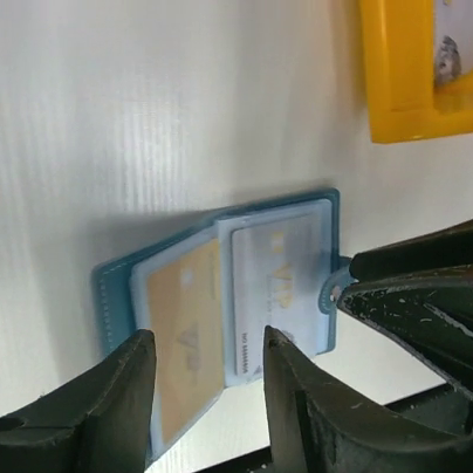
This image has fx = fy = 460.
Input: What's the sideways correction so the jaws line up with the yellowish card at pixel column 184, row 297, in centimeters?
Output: 1.0 cm to the left
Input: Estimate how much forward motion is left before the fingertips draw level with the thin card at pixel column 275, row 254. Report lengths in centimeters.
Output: 8.5 cm
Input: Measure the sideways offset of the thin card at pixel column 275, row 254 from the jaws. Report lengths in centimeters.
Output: 3.5 cm to the right
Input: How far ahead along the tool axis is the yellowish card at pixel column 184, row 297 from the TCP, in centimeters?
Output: 4.3 cm
